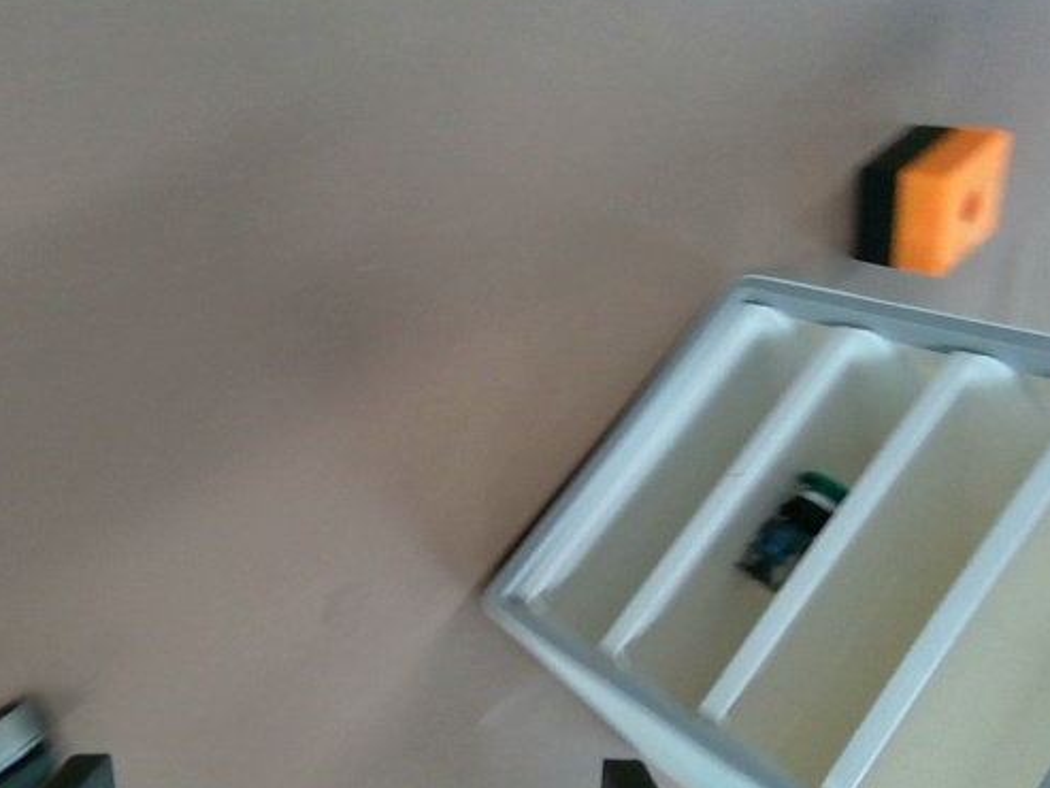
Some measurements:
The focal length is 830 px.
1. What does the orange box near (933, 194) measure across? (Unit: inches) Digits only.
4.4
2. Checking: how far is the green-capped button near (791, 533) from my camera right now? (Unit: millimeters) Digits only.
527
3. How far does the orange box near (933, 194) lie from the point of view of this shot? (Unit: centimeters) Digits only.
56.5
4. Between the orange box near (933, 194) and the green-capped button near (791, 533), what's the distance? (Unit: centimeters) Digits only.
26.3
